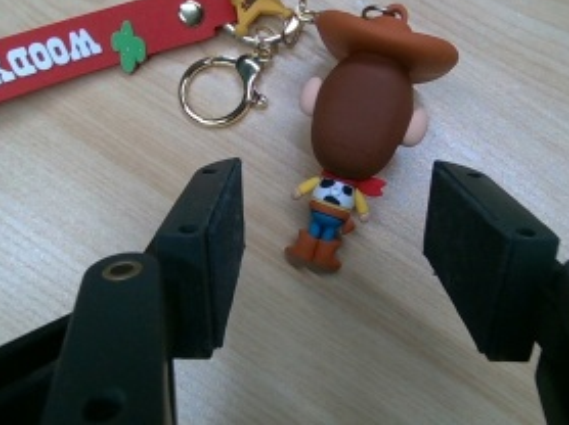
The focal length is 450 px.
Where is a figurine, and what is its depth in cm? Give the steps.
Position in the image: (369, 121)
Endpoints: (349, 232), (393, 5)
Size in pixels = √((393 − 349)² + (232 − 5)²) = 231 px
Physical size ≈ 6.6 cm
Distance from the camera = focal length × physical size / size in pixels = 450 × 6.6 / 231 = 12.9 cm
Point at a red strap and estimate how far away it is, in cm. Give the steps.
Position in the image: (33, 60)
Endpoints: (40, 28), (57, 83)
Size in pixels = √((57 − 40)² + (83 − 28)²) = 58 px
Physical size ≈ 1.6 cm
Distance from the camera = focal length × physical size / size in pixels = 450 × 1.6 / 58 = 12.4 cm
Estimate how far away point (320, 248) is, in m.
0.125
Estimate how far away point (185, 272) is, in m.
0.072
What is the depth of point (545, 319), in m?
0.071
